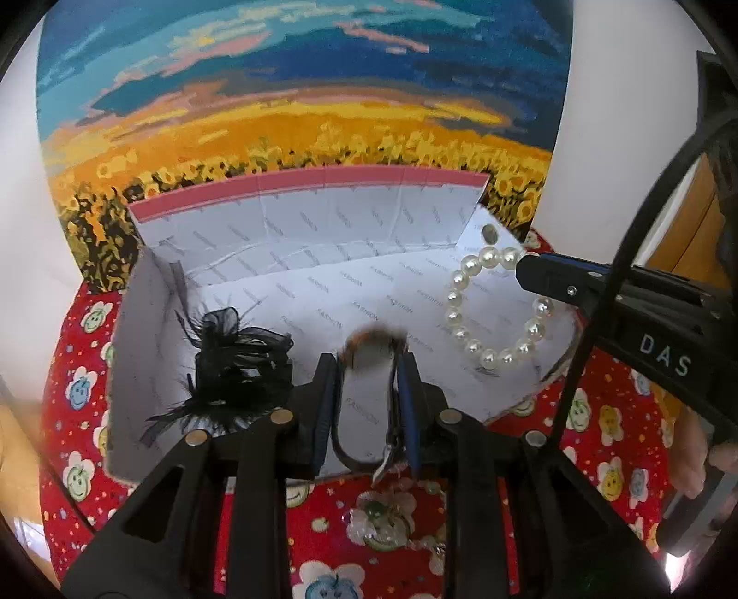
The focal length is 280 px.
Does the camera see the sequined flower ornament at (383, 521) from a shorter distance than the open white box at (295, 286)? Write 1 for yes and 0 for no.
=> 1
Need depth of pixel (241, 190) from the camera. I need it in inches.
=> Depth: 6.4 in.
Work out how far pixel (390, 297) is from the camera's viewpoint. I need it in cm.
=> It's 21.7 cm away.
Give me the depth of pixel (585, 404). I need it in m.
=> 0.162 m or so.
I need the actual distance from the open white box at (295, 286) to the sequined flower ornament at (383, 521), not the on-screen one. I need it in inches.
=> Approximately 6.9 in.
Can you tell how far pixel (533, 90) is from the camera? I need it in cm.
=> About 17.7 cm from the camera.
